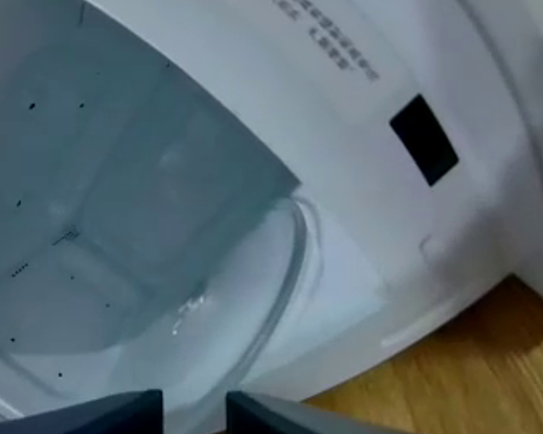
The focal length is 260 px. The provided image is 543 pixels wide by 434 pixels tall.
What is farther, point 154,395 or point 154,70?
point 154,70

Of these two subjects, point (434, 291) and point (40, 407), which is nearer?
point (434, 291)

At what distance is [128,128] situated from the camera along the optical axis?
0.260 meters

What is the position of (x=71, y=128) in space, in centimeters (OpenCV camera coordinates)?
(-16.6, -8.6, 18.4)

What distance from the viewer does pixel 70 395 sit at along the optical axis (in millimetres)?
161

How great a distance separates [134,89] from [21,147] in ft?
0.411

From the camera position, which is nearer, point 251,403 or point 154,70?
point 251,403

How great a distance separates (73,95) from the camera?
155 millimetres

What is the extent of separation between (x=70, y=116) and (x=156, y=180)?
0.130 m

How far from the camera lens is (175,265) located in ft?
1.107

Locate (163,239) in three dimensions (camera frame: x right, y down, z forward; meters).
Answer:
(-0.139, 0.027, 0.320)

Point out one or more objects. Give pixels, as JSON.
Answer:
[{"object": "turntable plate", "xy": [222, 282]}]

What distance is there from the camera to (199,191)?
0.303m

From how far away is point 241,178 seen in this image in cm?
30.3

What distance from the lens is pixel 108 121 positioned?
0.226 meters

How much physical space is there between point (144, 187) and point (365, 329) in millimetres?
286

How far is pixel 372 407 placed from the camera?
0.098 metres
